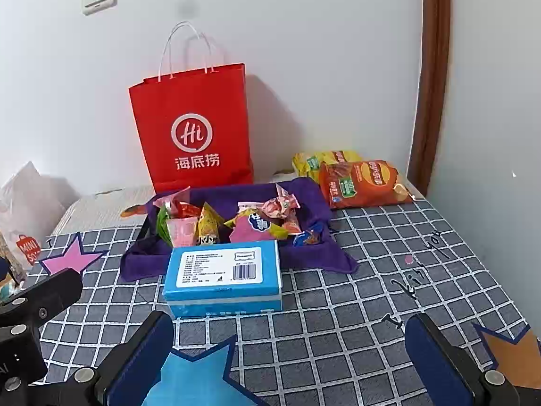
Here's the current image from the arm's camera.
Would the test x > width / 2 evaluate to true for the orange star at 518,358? yes
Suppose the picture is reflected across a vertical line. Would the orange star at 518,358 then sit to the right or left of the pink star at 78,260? left
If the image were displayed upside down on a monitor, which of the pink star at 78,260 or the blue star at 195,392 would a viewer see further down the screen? the pink star
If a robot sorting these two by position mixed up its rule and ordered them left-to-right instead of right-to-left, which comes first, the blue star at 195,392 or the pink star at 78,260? the pink star
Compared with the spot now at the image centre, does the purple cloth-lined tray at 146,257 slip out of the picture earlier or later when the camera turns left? later
